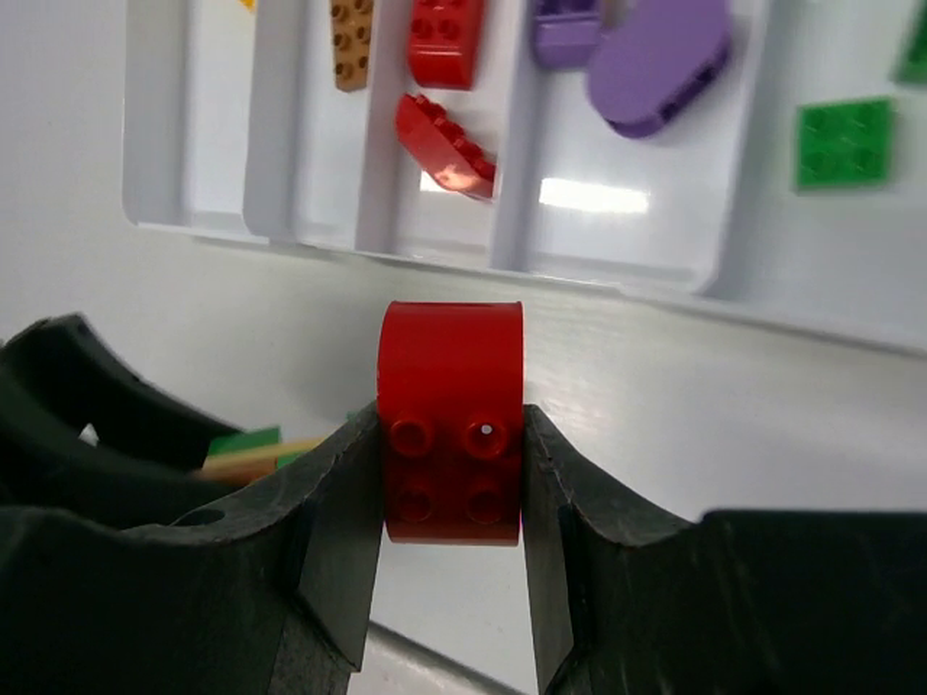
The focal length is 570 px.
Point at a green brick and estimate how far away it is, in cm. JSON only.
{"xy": [845, 138], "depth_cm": 22.1}
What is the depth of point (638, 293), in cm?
25.9
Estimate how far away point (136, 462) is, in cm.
21.9
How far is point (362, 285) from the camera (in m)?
0.352
